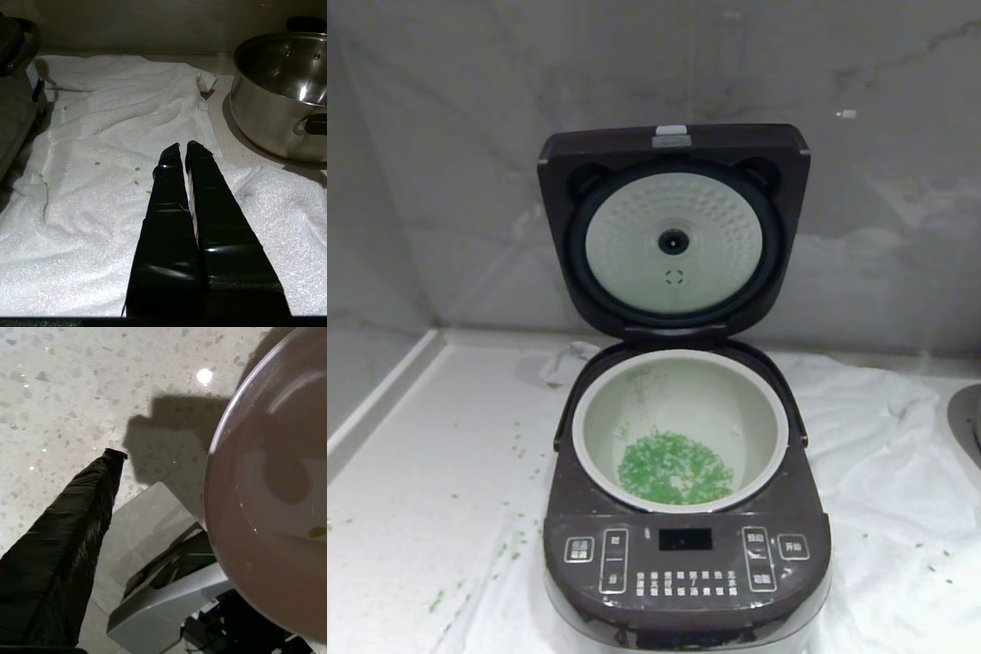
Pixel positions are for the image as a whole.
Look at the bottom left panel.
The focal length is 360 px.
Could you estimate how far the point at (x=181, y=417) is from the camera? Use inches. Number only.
5.8
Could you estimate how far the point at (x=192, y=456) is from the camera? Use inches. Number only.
6.1
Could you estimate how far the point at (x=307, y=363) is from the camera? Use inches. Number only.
4.9
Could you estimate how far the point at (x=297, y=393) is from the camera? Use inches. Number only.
5.2
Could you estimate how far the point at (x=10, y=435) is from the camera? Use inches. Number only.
6.7
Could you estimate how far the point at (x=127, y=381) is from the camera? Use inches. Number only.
5.8
